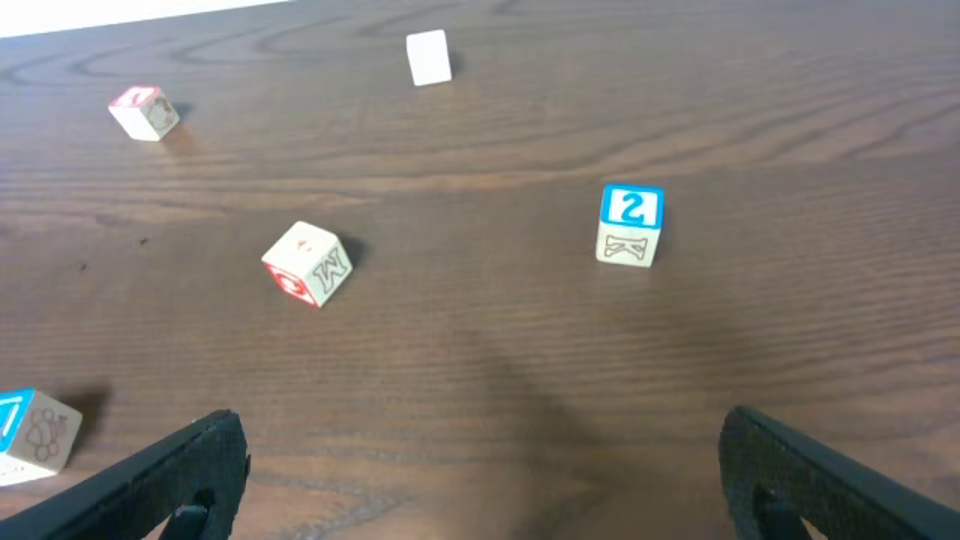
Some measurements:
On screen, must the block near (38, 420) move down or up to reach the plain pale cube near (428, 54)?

Up.

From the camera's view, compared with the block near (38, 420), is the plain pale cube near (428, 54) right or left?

Right.

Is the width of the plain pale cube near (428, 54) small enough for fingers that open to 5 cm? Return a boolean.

True

